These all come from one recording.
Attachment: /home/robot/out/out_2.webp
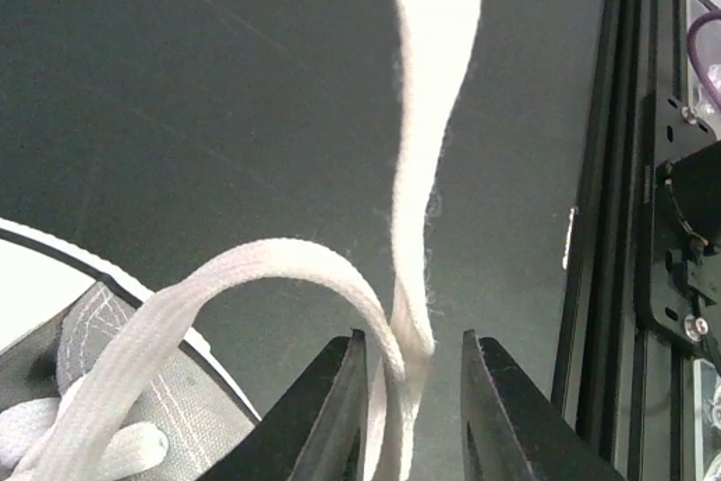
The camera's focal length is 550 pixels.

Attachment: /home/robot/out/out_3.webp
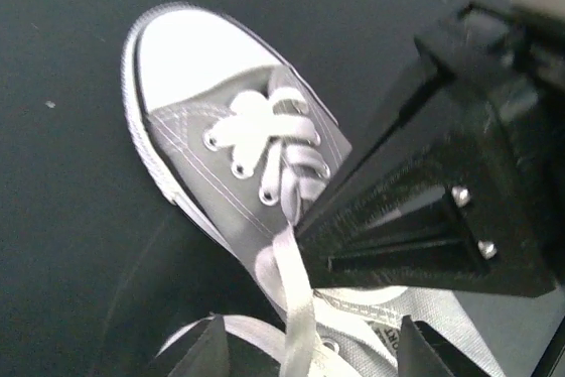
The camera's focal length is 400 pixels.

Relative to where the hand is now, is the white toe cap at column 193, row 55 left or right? Left.
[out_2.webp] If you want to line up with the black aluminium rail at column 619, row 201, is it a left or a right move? Right.
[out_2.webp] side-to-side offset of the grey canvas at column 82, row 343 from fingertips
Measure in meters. Left: 0.087 meters.
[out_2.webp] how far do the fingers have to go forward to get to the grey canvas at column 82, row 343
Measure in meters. 0.035 meters.
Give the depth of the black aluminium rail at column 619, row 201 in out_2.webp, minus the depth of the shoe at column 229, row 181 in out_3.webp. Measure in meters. 0.188 meters.
